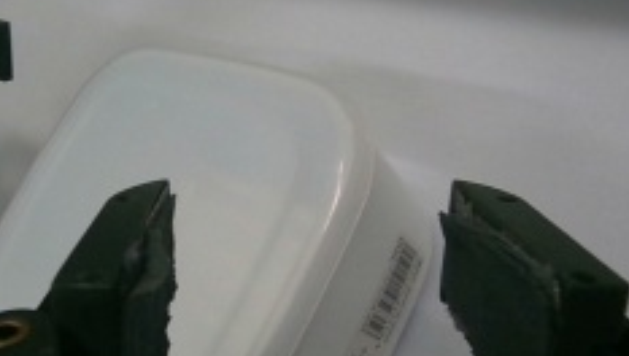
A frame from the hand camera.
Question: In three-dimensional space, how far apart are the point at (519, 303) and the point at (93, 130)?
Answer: 5.8in

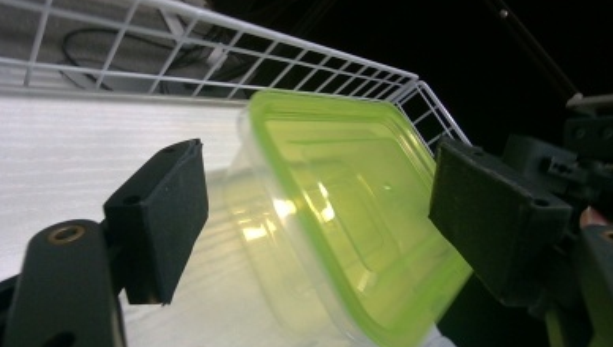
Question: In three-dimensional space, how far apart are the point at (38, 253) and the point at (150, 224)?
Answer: 0.8in

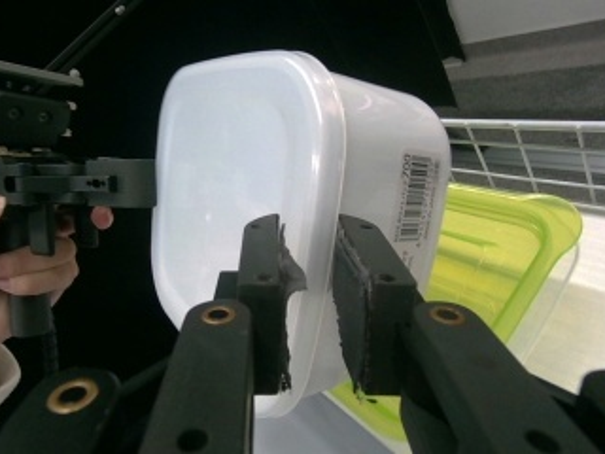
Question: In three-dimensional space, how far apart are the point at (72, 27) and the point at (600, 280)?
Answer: 44.1in

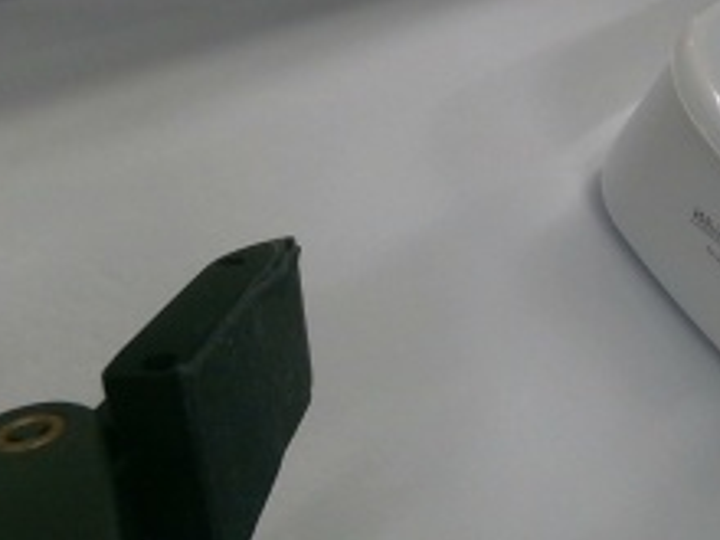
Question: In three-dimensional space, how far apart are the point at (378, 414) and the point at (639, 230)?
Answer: 3.7in

